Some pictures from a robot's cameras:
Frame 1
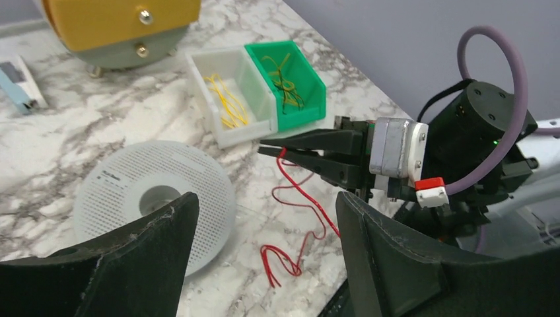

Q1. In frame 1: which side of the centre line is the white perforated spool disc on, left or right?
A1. left

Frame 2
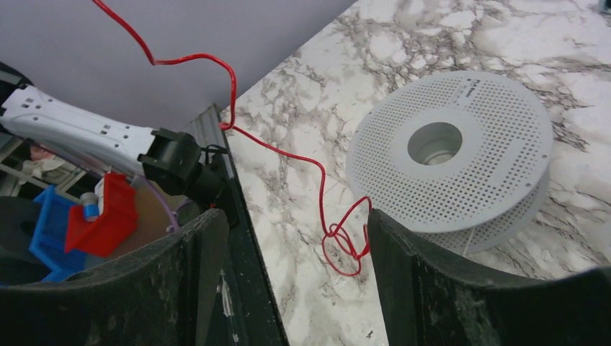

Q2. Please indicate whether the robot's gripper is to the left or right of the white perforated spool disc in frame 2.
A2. left

